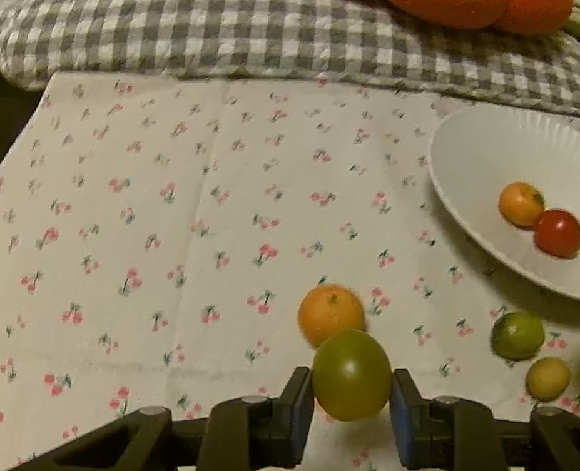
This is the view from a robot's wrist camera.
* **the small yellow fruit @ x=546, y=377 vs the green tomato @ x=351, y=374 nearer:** green tomato
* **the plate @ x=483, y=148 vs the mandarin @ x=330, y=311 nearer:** mandarin
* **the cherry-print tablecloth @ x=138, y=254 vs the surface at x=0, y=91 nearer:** cherry-print tablecloth @ x=138, y=254
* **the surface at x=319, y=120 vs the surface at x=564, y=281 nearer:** surface at x=564, y=281
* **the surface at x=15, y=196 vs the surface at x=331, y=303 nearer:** surface at x=331, y=303
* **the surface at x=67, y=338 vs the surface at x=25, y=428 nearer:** surface at x=25, y=428
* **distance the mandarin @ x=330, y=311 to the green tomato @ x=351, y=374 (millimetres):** 106
